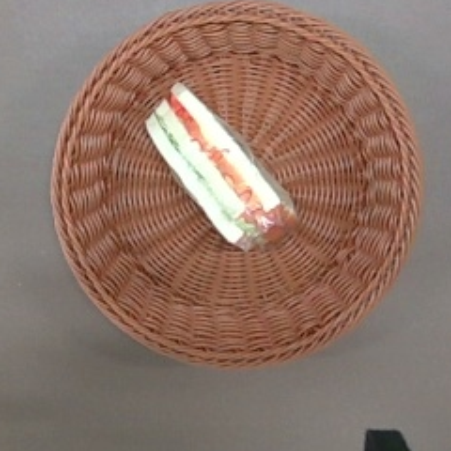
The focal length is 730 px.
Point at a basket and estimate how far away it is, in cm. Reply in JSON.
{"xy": [113, 256], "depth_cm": 61.7}
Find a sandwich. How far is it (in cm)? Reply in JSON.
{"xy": [218, 168], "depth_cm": 52.6}
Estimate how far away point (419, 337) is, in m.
0.653
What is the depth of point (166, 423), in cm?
66.5
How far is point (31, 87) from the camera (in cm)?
62.2
